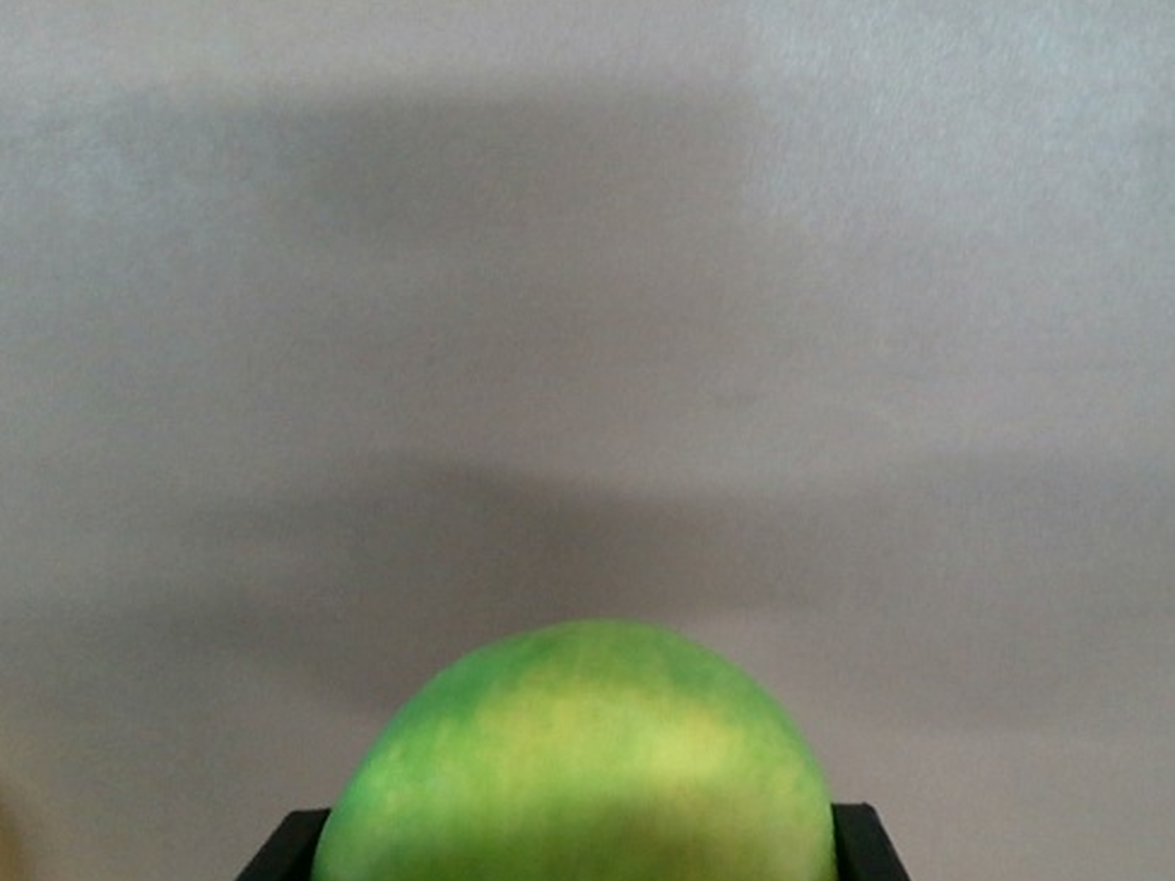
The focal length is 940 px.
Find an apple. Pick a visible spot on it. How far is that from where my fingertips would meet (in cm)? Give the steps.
Where the fingertips would meet: pixel (582, 831), depth ≈ 16.4 cm
Apple: pixel (576, 860), depth ≈ 11.6 cm
Ahead = object depth - fingertip depth = 11.6 - 16.4 = -4.8 cm
Right of the fingertips ≈ 0.2 cm
Down from the fingertips ≈ -1.4 cm
Straight-line distance = sqrt(ahead^2 + right^2 + down^2) = sqrt((-4.8)^2 + 0.2^2 + (-1.4)^2) = 5.0 cm
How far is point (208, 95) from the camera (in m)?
0.220
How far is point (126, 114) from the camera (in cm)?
22.3
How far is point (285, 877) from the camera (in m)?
0.128
